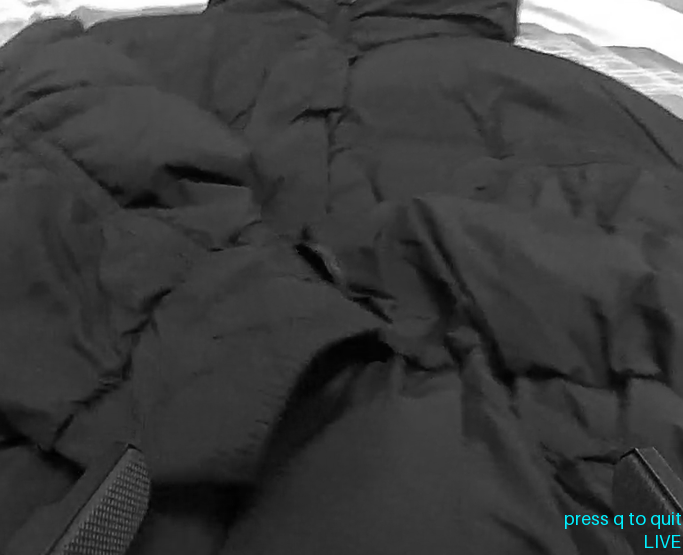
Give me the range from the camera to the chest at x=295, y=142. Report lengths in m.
0.308

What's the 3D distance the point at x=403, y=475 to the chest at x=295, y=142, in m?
0.214

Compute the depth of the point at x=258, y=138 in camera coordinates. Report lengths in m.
0.310

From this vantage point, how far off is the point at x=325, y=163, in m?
0.296

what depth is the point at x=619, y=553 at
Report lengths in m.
0.137

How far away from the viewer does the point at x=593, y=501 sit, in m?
0.151

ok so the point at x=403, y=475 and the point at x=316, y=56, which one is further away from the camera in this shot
point at x=316, y=56

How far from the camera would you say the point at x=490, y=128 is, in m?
0.327

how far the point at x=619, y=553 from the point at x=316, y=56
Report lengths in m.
0.350

